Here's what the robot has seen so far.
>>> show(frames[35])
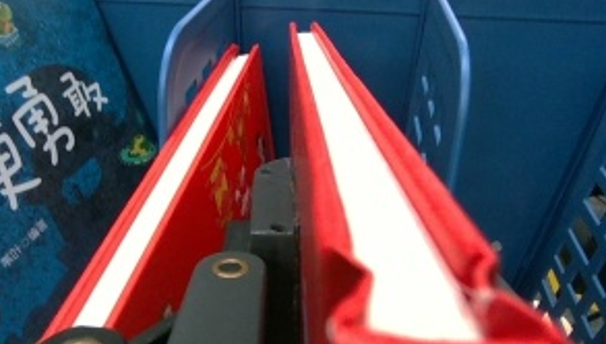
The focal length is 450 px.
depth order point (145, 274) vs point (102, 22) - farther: Point (102, 22).
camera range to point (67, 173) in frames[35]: 18 centimetres.
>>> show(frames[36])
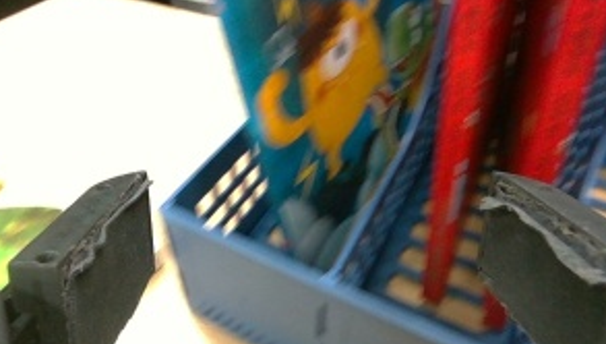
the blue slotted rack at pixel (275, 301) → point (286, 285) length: 2 centimetres.
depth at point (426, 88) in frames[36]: 25 centimetres.
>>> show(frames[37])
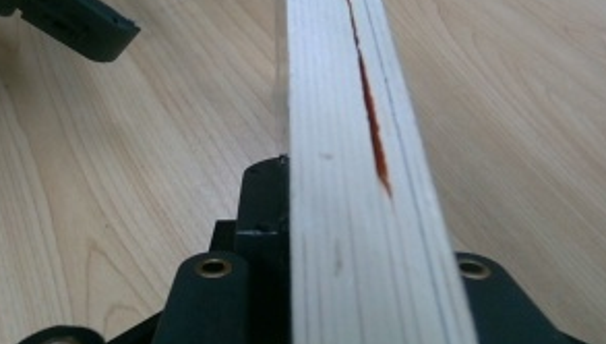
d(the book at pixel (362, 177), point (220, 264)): 3 centimetres.
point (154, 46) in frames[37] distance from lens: 25 centimetres.
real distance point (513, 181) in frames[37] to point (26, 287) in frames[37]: 21 centimetres.
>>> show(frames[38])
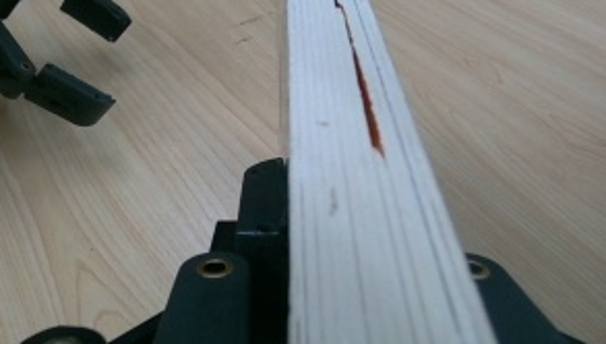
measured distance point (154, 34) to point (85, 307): 22 centimetres.
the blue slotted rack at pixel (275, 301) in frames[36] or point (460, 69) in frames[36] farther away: The blue slotted rack at pixel (275, 301) in frames[36].
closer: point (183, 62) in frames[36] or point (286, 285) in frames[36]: Point (286, 285) in frames[36].
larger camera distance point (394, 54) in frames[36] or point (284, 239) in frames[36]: Point (394, 54) in frames[36].
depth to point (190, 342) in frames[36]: 25 centimetres.
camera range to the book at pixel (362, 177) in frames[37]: 7 centimetres.
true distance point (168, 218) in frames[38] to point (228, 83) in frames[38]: 11 centimetres.
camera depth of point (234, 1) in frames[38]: 37 centimetres.
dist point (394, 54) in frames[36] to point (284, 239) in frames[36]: 14 centimetres.
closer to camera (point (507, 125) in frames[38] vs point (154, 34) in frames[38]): Point (507, 125) in frames[38].
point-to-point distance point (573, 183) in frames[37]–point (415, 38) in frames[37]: 11 centimetres.
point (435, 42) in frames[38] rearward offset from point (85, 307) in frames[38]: 14 centimetres.
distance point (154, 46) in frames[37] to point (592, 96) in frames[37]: 24 centimetres.
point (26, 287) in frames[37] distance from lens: 17 centimetres.
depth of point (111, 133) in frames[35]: 20 centimetres.
